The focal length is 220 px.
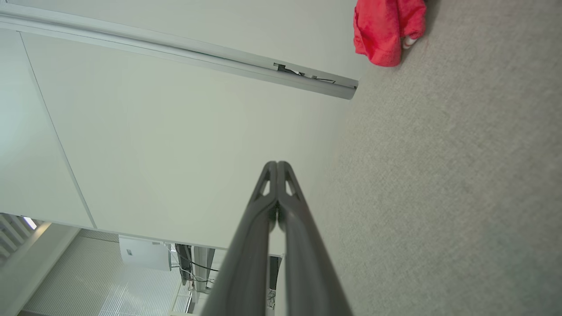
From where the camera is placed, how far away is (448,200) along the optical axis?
0.155m

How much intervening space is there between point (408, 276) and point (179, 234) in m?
1.229

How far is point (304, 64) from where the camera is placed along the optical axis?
2.060 feet

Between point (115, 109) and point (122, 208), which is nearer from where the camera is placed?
point (115, 109)

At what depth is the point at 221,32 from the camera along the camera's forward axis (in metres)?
0.580

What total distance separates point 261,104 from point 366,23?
0.468 meters

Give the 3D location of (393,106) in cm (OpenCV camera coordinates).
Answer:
(13.2, -5.5, 24.4)

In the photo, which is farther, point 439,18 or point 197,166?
point 197,166

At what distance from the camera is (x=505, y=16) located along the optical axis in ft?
0.449

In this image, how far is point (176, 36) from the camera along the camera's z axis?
0.588 metres

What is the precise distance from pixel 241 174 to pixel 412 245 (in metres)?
0.759

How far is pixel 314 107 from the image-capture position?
0.709m

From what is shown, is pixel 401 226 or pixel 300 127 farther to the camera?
pixel 300 127

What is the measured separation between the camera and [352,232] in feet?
0.898

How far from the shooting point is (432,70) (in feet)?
0.643

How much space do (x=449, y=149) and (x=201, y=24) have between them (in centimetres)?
63.2

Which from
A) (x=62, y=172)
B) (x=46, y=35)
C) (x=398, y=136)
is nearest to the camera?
(x=398, y=136)

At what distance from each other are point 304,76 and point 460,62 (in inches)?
20.52

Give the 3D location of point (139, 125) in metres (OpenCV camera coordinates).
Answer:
(-0.499, -0.103, 0.763)

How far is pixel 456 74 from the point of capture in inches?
6.64

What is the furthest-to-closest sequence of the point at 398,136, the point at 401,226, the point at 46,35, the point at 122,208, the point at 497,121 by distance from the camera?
the point at 122,208 → the point at 46,35 → the point at 398,136 → the point at 401,226 → the point at 497,121

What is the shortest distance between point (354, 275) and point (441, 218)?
0.135 m

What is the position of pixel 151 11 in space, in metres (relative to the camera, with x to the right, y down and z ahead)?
(-0.333, -0.375, 0.551)
